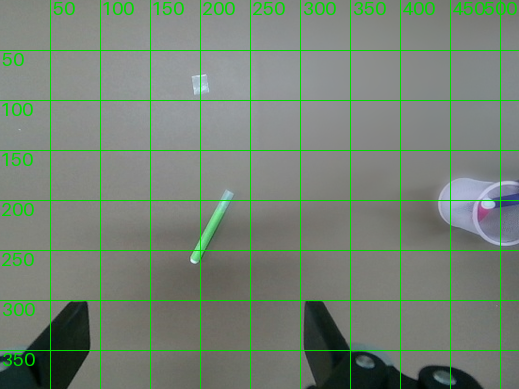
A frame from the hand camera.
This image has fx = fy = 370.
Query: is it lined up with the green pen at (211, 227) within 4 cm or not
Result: no
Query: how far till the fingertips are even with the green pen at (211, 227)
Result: 41.4 cm
